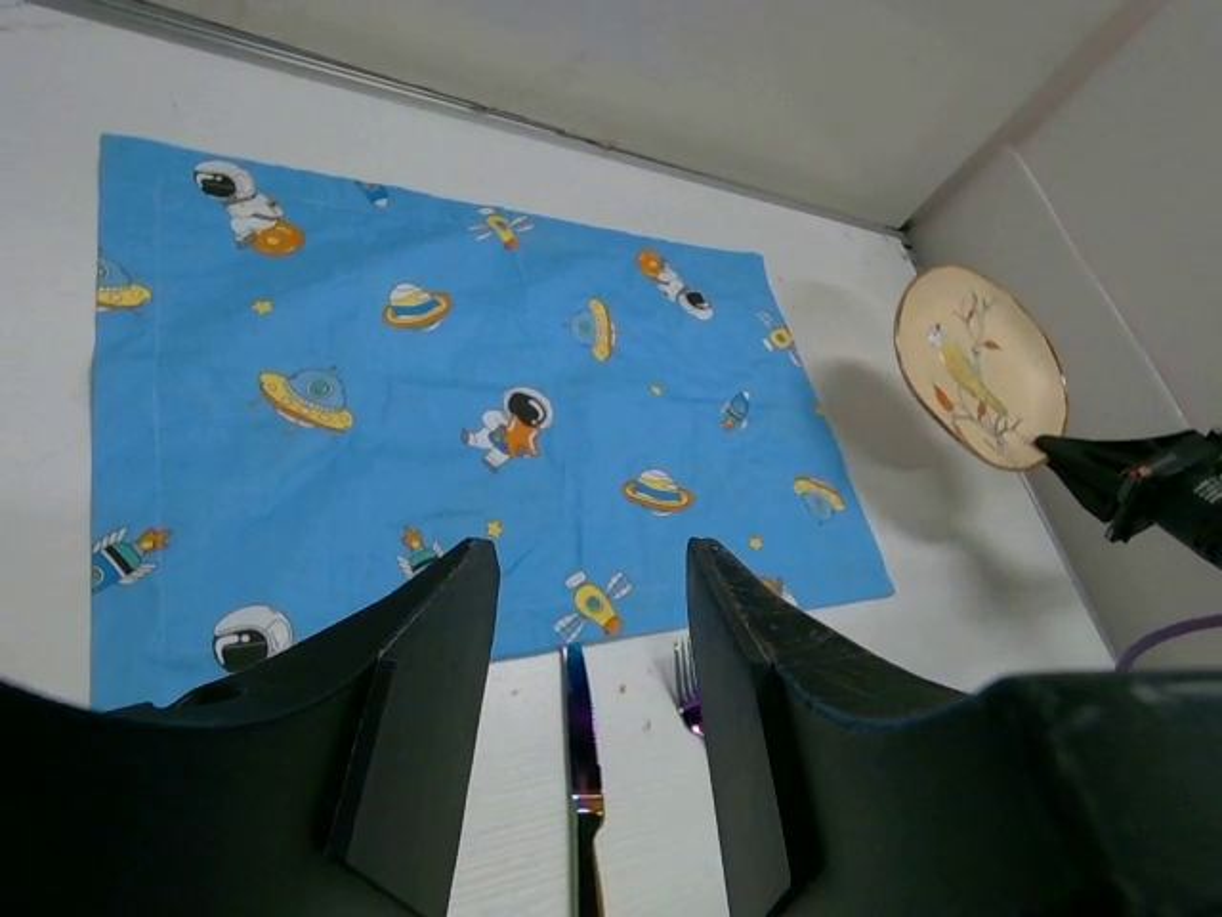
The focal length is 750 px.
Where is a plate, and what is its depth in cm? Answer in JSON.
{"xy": [978, 362], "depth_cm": 68.7}
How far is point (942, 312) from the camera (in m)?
0.68
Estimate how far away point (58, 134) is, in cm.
44.8
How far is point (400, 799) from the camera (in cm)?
8.6
